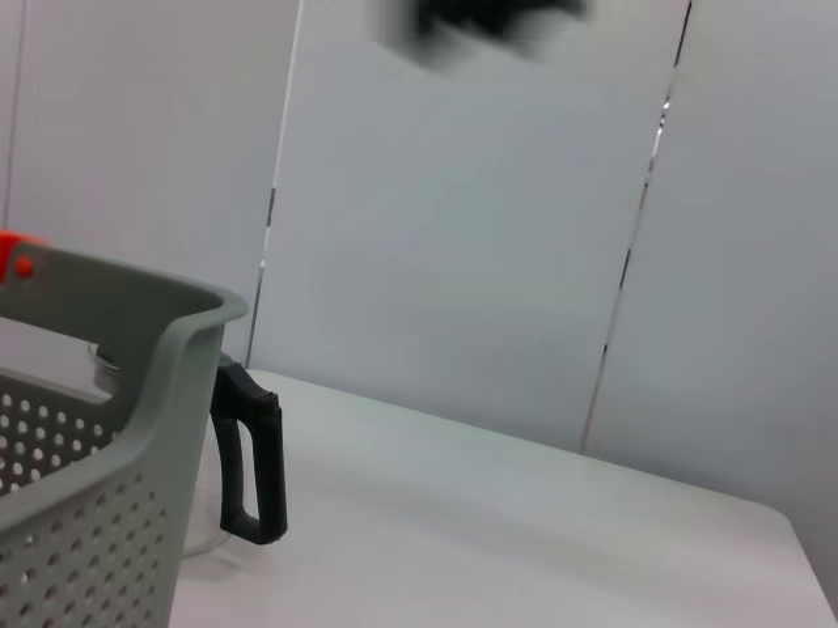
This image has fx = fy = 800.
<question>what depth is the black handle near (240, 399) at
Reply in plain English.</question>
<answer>The depth of the black handle near (240, 399) is 47.0 cm.</answer>
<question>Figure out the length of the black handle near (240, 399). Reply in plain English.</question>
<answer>Taking its longest dimension, the black handle near (240, 399) measures about 10.5 cm.</answer>
